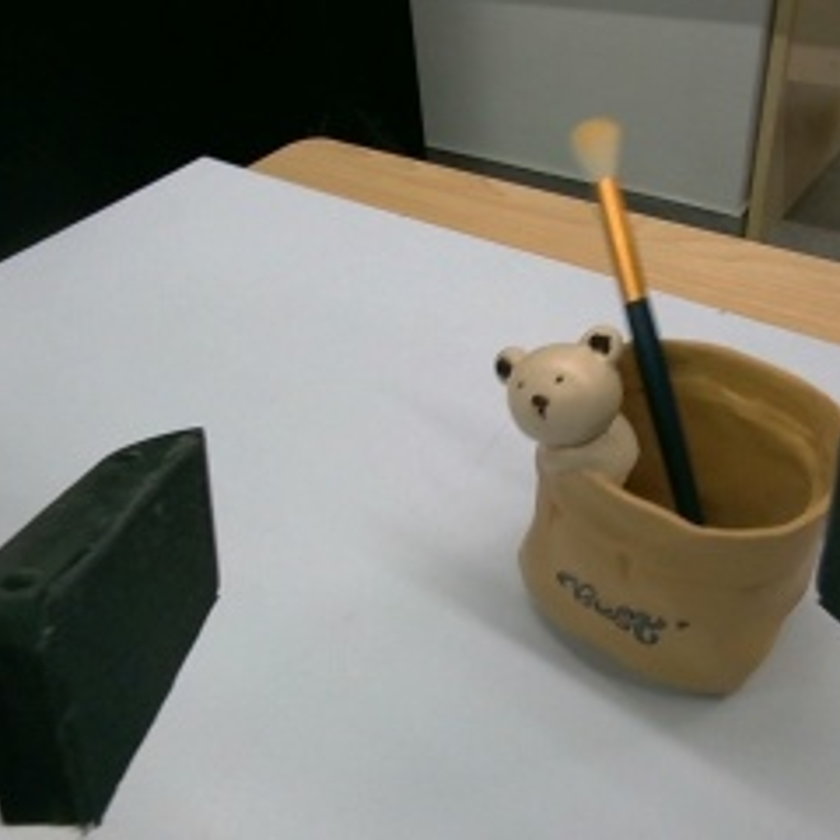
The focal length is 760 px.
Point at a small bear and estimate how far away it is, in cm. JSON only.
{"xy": [561, 376], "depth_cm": 17.6}
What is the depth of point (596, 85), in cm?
145.7
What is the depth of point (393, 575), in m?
0.264
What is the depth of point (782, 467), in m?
0.211
